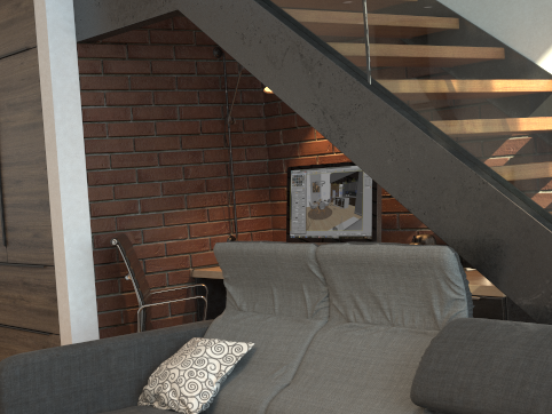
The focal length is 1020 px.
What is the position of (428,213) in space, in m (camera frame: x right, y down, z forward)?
(0.51, 0.02, 3.41)

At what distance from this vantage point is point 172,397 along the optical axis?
3710mm

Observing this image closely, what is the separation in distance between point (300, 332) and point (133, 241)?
195cm

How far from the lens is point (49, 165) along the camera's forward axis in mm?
5245

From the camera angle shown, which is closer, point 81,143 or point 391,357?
point 391,357

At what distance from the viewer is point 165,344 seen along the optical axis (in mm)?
4021

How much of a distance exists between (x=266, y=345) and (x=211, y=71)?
7.86 feet

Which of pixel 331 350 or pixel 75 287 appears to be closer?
pixel 331 350

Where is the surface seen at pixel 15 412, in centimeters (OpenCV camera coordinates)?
(-94, 74, 362)

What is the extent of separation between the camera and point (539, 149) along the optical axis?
3101 millimetres

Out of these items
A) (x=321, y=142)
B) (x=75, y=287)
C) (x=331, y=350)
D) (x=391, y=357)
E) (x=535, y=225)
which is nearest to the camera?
(x=535, y=225)

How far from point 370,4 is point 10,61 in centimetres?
261

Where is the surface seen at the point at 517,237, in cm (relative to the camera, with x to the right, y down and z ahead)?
(74, 9, 314)

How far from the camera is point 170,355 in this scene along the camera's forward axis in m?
4.03

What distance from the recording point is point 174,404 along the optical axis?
3.70 m

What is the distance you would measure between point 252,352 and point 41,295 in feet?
6.56

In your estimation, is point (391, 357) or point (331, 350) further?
point (331, 350)

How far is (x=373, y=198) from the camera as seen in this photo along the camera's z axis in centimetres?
510

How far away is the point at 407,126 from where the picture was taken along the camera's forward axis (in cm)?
346

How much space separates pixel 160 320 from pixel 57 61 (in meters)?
1.50

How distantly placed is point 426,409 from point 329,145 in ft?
8.93

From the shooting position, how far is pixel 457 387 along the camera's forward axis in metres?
2.88

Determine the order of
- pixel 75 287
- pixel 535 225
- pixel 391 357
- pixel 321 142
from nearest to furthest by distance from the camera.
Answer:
pixel 535 225 < pixel 391 357 < pixel 75 287 < pixel 321 142
